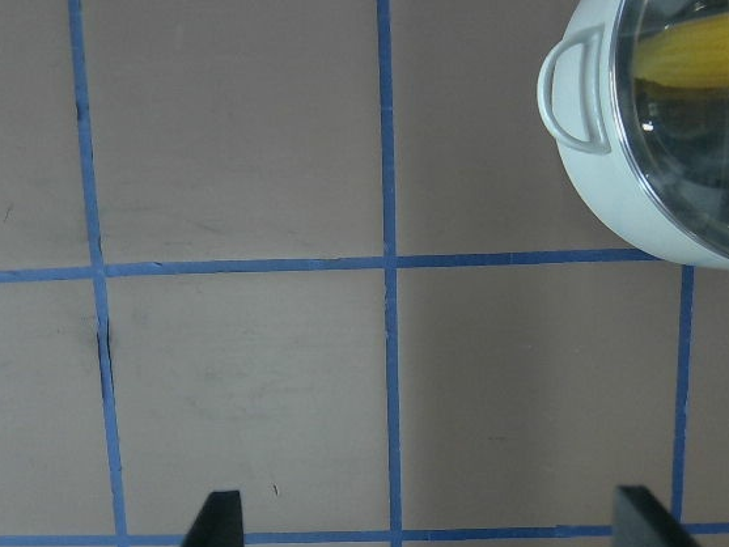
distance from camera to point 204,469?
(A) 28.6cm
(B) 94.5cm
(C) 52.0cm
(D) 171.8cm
(C)

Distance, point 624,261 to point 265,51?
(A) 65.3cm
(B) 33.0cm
(B)

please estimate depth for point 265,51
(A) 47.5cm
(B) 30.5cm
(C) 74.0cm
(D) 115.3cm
(A)

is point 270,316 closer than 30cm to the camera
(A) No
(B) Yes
(A)

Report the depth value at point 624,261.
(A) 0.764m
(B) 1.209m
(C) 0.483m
(C)

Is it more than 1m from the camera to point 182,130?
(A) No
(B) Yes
(A)

